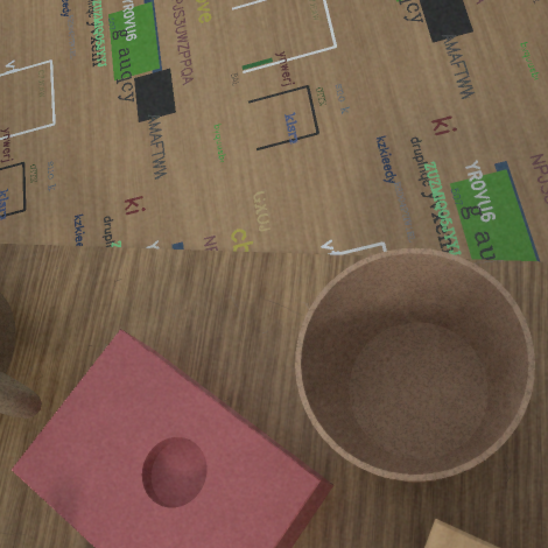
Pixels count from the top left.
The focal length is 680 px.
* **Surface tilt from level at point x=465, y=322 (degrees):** 74 deg
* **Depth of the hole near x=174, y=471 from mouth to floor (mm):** 9 millimeters
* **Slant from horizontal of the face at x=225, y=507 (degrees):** 0 deg
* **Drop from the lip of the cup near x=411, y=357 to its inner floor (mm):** 53 millimeters
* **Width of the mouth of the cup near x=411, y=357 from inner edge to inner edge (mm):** 74 millimeters
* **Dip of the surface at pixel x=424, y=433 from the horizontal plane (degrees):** 0 deg
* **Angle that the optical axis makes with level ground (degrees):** 65 deg
